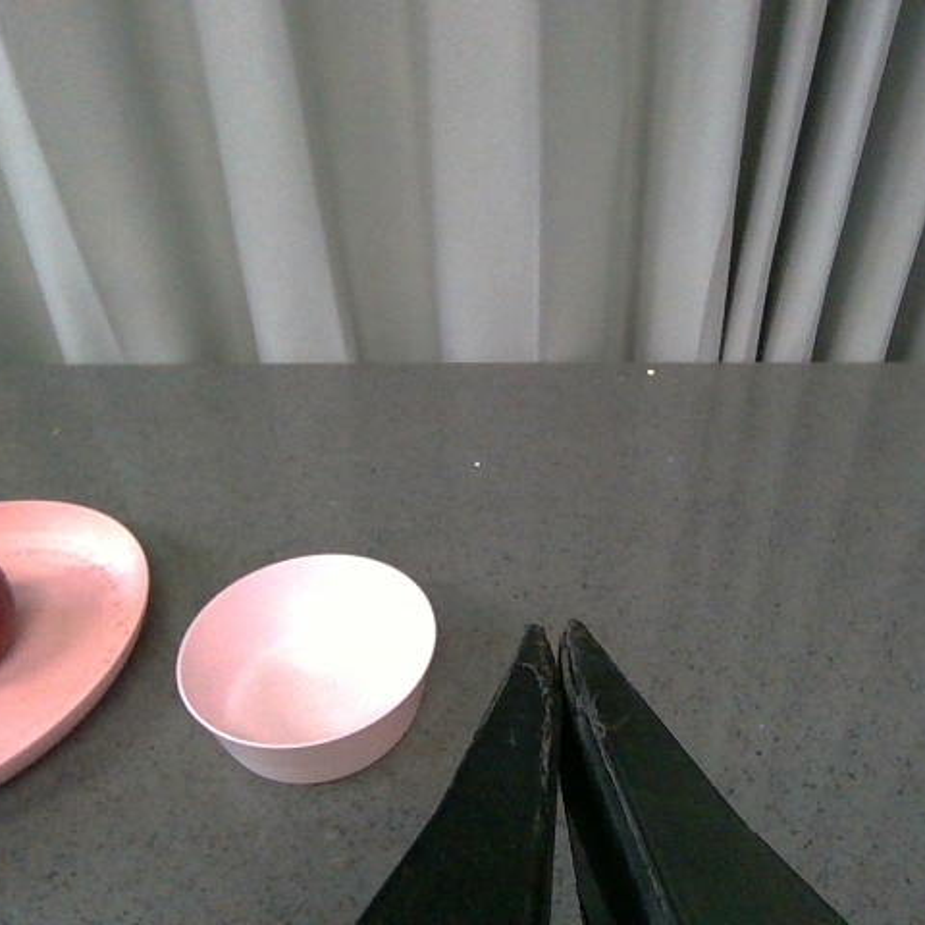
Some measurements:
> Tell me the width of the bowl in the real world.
5 inches
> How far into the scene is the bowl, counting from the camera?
16 inches
